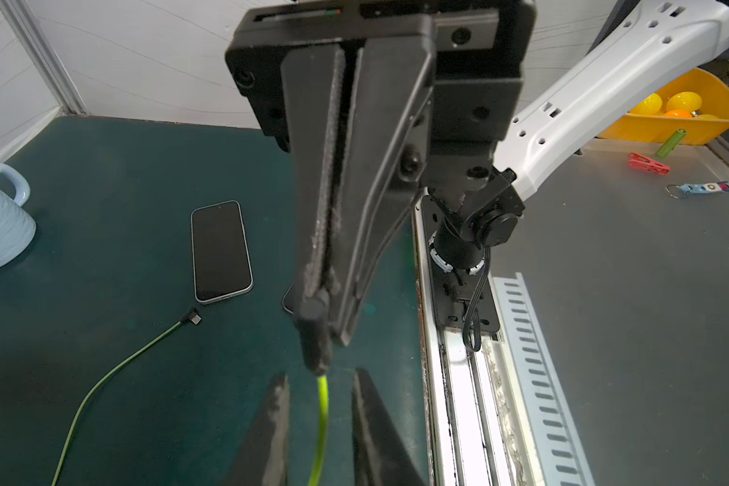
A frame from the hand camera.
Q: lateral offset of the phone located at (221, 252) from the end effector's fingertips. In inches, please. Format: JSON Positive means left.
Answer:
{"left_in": 5.3}
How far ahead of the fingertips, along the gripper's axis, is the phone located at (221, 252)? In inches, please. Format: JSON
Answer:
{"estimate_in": 11.9}
